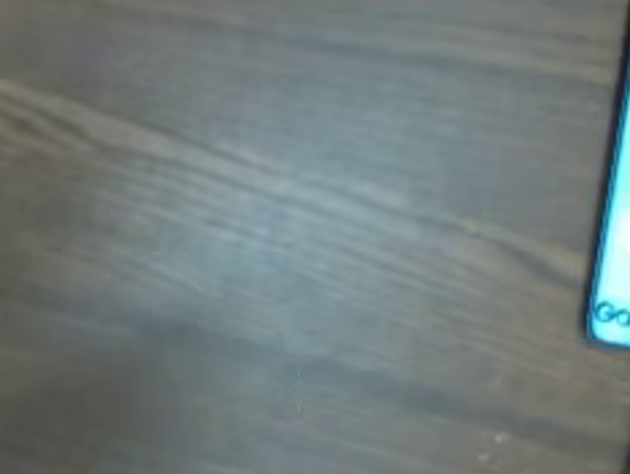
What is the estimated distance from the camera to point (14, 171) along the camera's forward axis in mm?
331

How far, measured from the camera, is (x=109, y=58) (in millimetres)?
340

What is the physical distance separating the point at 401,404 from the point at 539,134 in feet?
0.422

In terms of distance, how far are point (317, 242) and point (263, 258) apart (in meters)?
0.023

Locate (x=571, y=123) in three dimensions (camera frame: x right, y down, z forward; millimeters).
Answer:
(110, -49, 382)

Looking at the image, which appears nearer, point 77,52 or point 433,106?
point 77,52

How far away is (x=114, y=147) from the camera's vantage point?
34.0 cm

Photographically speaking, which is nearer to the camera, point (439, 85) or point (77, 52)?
point (77, 52)

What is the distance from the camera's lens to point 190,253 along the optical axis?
34.5 cm

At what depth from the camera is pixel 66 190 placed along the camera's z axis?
1.101 ft

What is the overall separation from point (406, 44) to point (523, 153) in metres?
0.068

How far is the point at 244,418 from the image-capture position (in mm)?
348

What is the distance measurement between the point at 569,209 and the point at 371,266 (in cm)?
9.1

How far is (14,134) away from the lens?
0.332 m

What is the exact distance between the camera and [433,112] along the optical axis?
369 mm

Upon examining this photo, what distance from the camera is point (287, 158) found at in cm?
35.4

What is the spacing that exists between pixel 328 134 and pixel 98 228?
99mm

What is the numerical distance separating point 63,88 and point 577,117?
21.6 centimetres

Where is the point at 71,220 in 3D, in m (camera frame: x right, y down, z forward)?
(-0.094, -0.006, 0.336)

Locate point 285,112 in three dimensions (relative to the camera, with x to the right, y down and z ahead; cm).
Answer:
(-1.2, -5.0, 35.5)
